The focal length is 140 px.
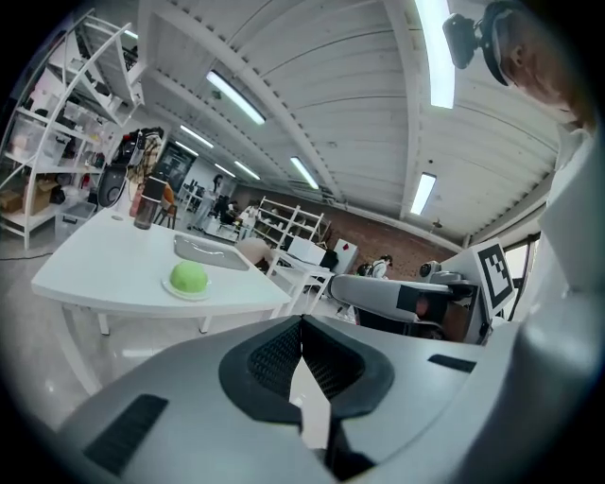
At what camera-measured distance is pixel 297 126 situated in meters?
2.217

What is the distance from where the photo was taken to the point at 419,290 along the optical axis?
0.097m

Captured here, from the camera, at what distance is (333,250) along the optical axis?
3764 millimetres

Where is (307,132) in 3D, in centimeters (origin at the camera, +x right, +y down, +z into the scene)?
(11.3, -214.0, 237.4)

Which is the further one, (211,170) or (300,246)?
(211,170)

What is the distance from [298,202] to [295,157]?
2.468m

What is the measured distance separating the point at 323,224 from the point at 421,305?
4.531m

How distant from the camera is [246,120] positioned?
2.621 meters

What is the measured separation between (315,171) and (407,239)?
3.107m

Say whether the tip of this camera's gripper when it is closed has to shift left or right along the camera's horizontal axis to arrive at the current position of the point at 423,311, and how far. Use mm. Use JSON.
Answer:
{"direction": "right", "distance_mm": 93}

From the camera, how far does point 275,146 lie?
10.869 feet

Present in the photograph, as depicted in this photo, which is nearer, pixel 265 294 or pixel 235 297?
pixel 235 297

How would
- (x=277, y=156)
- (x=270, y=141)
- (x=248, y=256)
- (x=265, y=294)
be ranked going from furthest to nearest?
(x=277, y=156) → (x=270, y=141) → (x=248, y=256) → (x=265, y=294)

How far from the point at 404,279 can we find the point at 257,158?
5.738 m

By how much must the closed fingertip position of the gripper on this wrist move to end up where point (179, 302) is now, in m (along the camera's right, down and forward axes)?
(-0.308, 0.094, 0.161)

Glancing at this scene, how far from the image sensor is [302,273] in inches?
84.52

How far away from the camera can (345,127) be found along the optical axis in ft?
6.190

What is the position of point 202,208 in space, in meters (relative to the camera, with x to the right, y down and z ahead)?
(-2.547, -0.887, 3.201)

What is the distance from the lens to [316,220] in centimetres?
453.2

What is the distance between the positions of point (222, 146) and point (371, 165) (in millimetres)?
5222

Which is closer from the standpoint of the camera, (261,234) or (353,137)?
(353,137)

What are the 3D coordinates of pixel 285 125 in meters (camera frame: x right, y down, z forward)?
(-0.285, -2.114, 2.133)

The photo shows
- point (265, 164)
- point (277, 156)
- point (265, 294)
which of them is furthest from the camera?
point (265, 164)

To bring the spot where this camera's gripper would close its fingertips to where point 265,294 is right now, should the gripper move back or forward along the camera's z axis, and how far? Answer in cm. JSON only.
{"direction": "forward", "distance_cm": 46.5}

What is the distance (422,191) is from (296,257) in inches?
85.08

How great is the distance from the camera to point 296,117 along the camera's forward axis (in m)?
2.087

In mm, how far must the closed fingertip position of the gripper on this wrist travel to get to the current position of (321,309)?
2900
